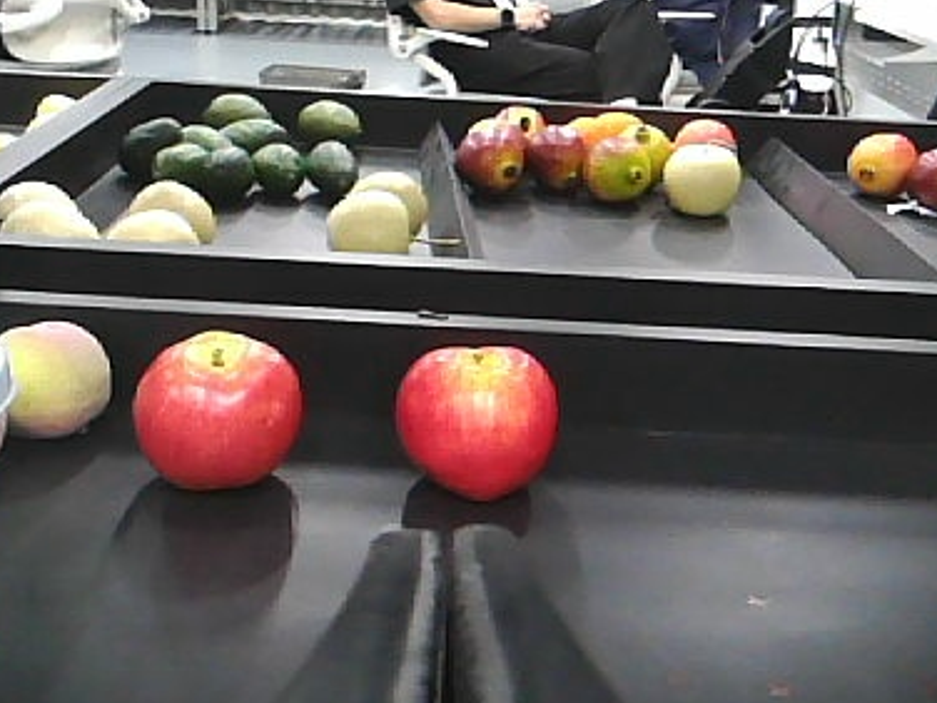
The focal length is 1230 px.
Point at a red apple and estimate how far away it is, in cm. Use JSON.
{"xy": [479, 407], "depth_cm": 71.0}
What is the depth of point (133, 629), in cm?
60.6
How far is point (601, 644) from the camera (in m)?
0.612
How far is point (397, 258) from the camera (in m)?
0.946
